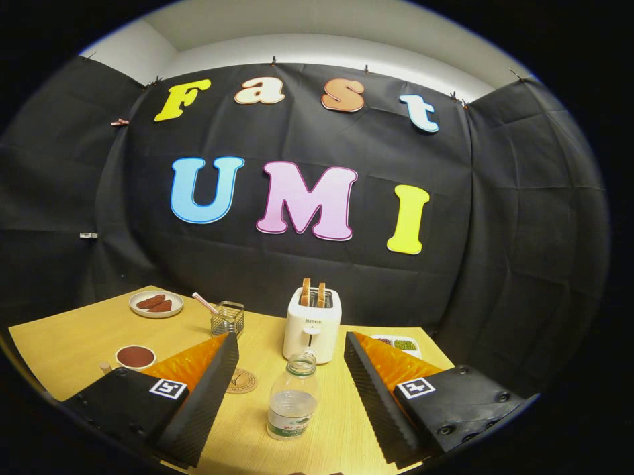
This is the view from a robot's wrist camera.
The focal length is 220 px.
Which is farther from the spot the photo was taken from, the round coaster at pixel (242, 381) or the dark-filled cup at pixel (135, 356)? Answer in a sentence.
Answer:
The round coaster, it's more distant.
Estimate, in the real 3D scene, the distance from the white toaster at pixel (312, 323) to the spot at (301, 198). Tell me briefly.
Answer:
Close to 501 mm.
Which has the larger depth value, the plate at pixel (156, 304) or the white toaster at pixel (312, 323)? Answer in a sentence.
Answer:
I'd go with the plate.
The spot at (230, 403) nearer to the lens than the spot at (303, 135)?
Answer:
yep
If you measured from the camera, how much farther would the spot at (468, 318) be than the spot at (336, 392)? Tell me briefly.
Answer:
Estimated 413 mm.
